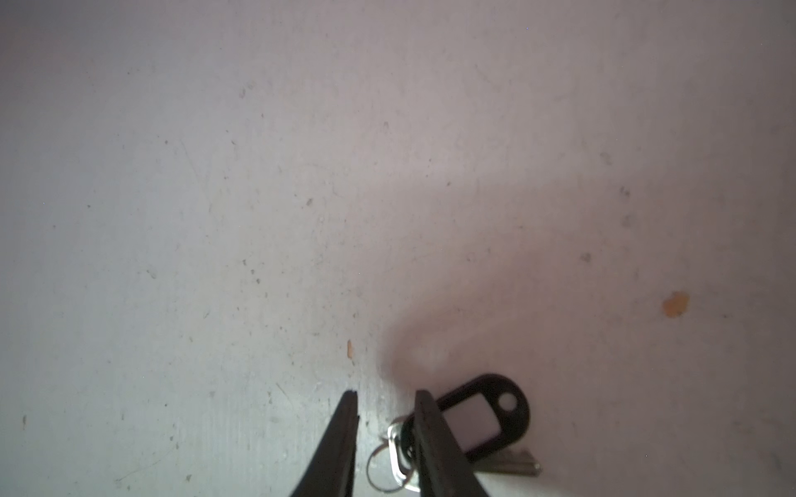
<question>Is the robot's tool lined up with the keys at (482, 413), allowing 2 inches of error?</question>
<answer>Yes.</answer>
